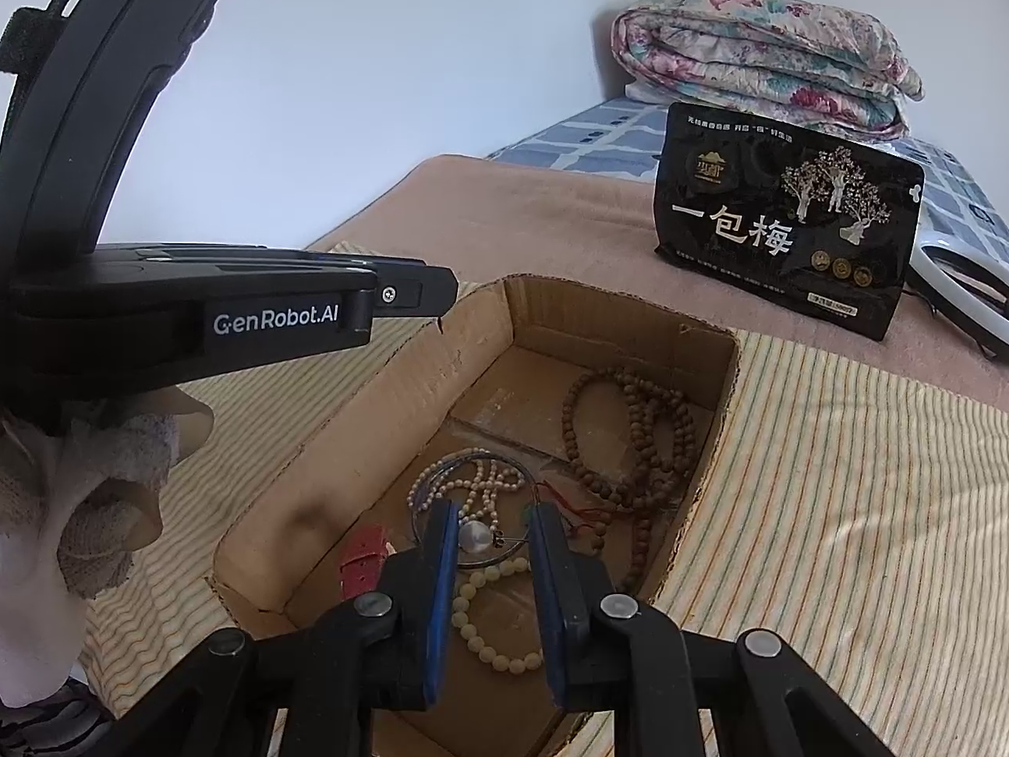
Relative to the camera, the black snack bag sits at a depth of 0.314 m.
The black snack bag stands 0.132 m high.
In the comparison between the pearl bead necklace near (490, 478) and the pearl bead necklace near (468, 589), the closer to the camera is the pearl bead necklace near (468, 589).
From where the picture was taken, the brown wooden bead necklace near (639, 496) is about 0.239 m away.
